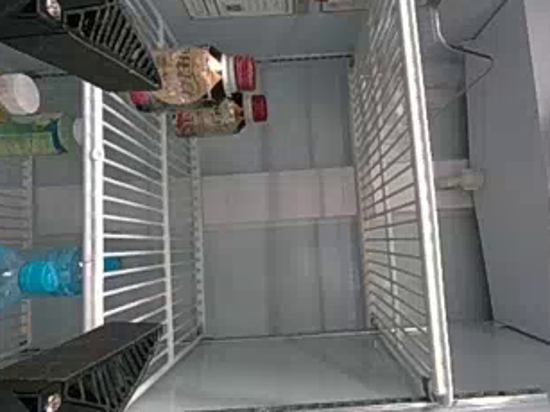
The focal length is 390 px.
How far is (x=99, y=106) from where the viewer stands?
1.140ft

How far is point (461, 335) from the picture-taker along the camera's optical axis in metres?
0.541

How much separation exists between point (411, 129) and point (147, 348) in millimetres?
262

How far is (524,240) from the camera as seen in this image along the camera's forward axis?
1.650ft

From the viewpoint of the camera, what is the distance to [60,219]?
0.687 m

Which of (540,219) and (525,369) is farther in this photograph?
(540,219)

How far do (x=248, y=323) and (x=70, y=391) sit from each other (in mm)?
560

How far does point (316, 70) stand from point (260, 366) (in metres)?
0.493

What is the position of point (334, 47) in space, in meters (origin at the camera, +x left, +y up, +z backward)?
(-0.097, 0.260, -0.628)

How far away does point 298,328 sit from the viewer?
25.89 inches

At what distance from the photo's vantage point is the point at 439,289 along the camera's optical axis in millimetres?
309

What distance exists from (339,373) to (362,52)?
17.09 inches

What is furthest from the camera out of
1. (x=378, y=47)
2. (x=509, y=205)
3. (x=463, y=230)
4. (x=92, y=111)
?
(x=463, y=230)

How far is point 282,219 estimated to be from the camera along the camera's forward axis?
0.663 meters

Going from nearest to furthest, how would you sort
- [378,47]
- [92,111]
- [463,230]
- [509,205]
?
[92,111] < [378,47] < [509,205] < [463,230]

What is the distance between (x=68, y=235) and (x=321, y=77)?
1.681 ft

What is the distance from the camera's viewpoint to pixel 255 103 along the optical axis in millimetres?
534

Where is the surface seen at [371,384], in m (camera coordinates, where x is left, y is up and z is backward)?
(-0.101, -0.185, -0.397)

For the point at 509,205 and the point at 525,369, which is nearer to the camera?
the point at 525,369

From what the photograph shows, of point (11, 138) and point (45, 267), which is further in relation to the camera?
point (11, 138)

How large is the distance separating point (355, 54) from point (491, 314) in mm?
491

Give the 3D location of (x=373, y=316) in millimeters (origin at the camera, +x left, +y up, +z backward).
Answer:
(-159, -178, -618)

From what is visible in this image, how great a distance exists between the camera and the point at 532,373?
381 millimetres
